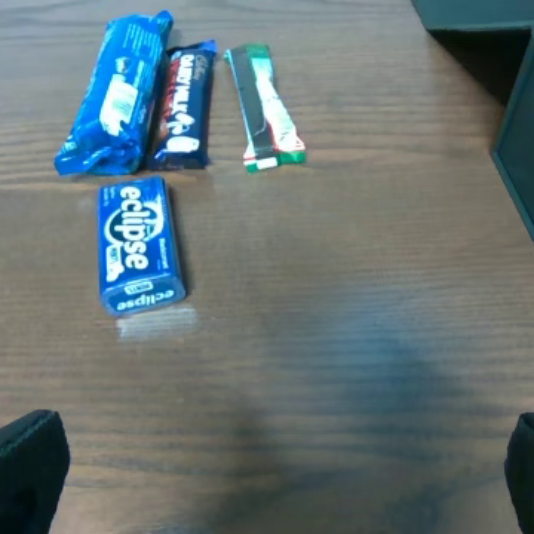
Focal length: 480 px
1. Would the blue Eclipse pack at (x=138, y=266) appear on the left or right if this photo were shown unmirrored?
(A) right
(B) left
B
2. With y pointing up, when moving the mouse from the gum packet at (x=276, y=147) to the blue Eclipse pack, is the vertical offset positive or negative?
(A) positive
(B) negative
B
3. If the blue Eclipse pack were slid straight up to the top edge of the photo, would it still be in the left half?
(A) no
(B) yes
B
